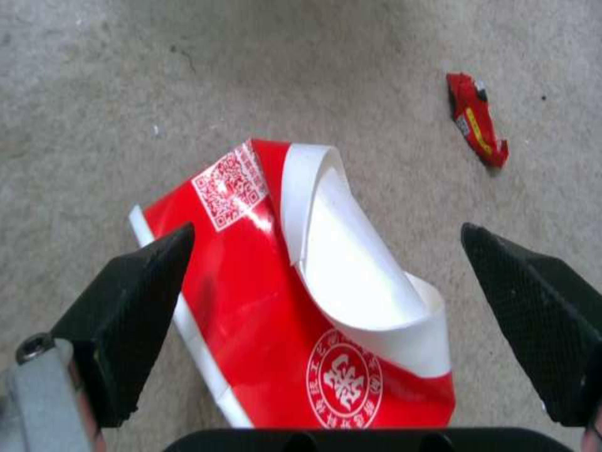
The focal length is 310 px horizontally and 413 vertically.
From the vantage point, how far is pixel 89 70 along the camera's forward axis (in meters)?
0.19

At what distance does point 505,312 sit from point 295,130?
155 millimetres

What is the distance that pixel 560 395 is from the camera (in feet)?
0.25

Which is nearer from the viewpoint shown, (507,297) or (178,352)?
(507,297)

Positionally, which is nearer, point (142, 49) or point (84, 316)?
point (84, 316)

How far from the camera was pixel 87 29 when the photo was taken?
199mm

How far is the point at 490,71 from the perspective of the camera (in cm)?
28.6

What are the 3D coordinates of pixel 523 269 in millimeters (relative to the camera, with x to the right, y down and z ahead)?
(66, 9, 89)

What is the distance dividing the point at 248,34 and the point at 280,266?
0.15m

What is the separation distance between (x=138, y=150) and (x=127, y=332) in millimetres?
132

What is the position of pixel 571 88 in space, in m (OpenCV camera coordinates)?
(0.277, -0.105, 0.308)

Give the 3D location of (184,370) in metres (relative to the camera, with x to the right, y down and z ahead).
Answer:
(-0.060, 0.056, 0.156)

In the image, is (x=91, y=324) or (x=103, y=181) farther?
(x=103, y=181)

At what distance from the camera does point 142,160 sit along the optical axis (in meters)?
0.18

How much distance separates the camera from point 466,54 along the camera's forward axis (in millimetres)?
285

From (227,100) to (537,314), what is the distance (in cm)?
19.0

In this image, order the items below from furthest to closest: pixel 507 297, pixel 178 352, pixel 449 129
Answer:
1. pixel 449 129
2. pixel 178 352
3. pixel 507 297

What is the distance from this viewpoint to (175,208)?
0.511ft

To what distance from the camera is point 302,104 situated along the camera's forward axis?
223 mm

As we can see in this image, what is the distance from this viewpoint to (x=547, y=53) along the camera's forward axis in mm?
316

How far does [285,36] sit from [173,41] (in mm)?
83

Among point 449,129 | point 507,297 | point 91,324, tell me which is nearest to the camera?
point 91,324

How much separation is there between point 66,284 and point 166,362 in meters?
0.06
